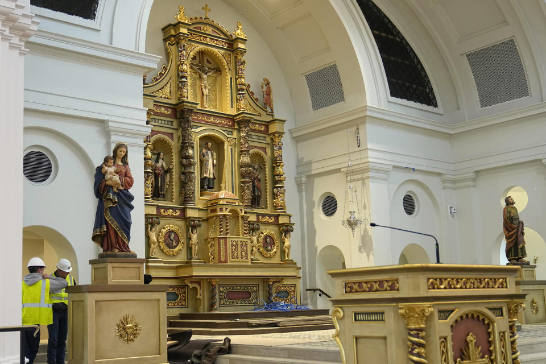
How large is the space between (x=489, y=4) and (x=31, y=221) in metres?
13.1

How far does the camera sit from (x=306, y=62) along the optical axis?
59.9ft

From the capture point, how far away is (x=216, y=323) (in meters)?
13.0

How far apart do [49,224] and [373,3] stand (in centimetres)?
1106

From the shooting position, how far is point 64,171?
11875 mm

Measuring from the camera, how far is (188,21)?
16344 mm

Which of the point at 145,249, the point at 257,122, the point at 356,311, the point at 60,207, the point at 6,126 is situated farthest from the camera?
the point at 257,122

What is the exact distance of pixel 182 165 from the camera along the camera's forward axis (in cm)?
1570

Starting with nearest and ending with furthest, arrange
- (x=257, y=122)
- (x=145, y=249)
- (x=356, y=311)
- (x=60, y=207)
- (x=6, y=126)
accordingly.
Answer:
1. (x=356, y=311)
2. (x=6, y=126)
3. (x=60, y=207)
4. (x=145, y=249)
5. (x=257, y=122)

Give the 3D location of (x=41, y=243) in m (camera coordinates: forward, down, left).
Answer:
(14.37, 1.39, 5.20)

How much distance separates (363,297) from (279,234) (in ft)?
39.7

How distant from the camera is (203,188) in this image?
16.2 meters

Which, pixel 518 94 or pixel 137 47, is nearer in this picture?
pixel 137 47

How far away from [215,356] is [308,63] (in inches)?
421

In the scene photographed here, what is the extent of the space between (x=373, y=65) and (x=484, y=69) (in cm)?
356

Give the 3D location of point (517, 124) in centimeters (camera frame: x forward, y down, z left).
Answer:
(1764, -158, -677)

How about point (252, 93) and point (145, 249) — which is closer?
point (145, 249)

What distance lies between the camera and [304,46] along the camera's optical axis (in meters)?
18.1

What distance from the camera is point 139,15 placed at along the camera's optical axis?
13.1 metres

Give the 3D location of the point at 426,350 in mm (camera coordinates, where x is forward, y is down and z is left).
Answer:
(4645, 1227, -1115)

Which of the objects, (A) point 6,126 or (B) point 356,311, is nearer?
(B) point 356,311

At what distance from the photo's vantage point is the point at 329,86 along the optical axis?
18000 millimetres

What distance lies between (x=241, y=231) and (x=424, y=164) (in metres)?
6.12
